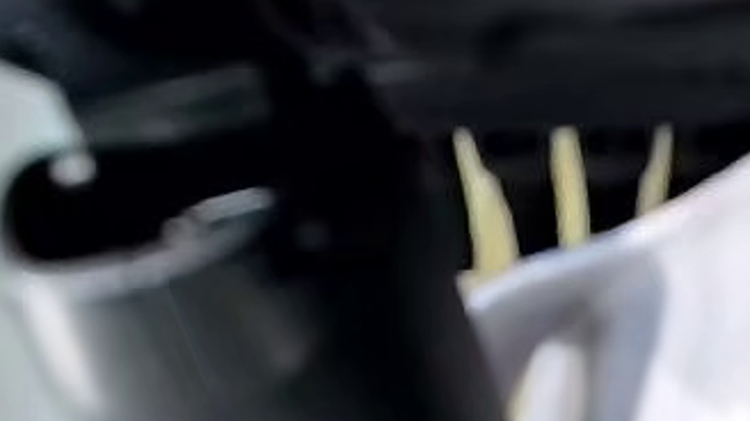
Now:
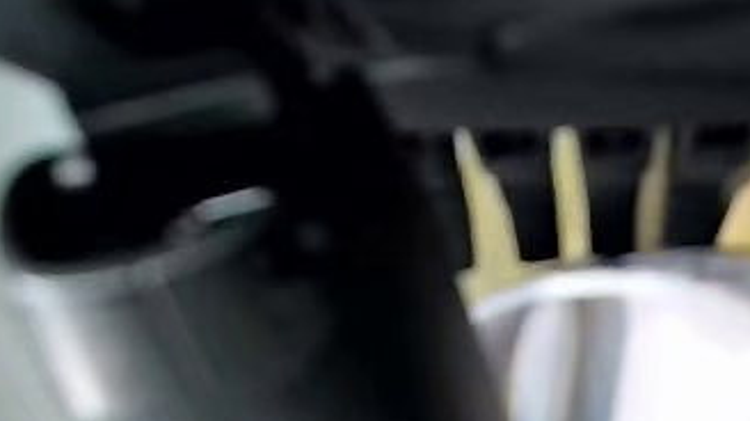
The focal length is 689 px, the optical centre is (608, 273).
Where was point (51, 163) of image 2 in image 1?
on the gripper
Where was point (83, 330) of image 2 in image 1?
on the gripper
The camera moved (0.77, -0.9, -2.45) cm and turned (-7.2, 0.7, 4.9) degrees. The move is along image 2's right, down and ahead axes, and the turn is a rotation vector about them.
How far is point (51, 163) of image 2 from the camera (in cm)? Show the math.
Same point in image 1: it moves with the camera, so can't triangulate
Depth by eye ≈ 5.8 cm
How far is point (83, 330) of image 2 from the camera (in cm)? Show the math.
Same point in image 1: it moves with the camera, so can't triangulate
Depth by eye ≈ 5.1 cm
